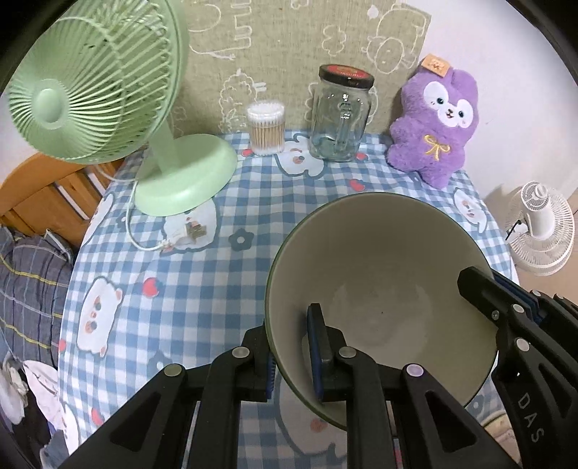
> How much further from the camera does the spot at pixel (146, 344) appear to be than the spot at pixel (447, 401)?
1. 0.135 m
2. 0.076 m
1. 0.135 m
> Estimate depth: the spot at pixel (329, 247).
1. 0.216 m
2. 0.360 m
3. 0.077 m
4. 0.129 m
4. 0.129 m
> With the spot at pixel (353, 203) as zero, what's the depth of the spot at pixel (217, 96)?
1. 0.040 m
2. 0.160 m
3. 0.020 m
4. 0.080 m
2. 0.160 m
